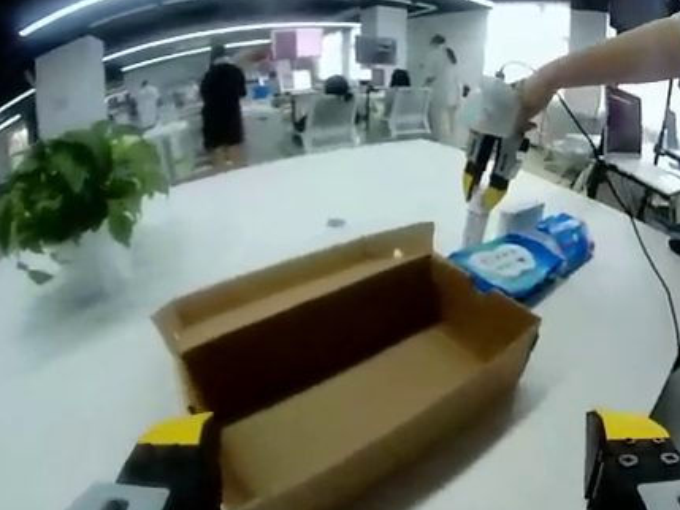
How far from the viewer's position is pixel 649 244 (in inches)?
20.30

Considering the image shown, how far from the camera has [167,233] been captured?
69.0 cm

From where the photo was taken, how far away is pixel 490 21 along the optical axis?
169.57 inches

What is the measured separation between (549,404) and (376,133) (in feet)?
11.63

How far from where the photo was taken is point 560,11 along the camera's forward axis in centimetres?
323.8

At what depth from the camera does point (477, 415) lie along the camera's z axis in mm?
270

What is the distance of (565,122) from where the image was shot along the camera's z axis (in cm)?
373.3

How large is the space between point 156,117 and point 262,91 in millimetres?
1780

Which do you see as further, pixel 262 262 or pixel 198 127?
pixel 198 127

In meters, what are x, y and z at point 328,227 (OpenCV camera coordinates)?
(-0.022, -0.053, 0.645)

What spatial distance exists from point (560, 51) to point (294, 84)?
3.90 meters

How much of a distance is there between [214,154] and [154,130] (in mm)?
992

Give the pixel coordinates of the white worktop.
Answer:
[42,368]

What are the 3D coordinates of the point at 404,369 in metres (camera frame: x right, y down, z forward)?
(0.066, 0.121, 0.334)

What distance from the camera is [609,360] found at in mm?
294

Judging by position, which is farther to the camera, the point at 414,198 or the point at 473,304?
the point at 414,198

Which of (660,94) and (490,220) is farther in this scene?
(660,94)

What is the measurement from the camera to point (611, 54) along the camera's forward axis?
25.4 cm
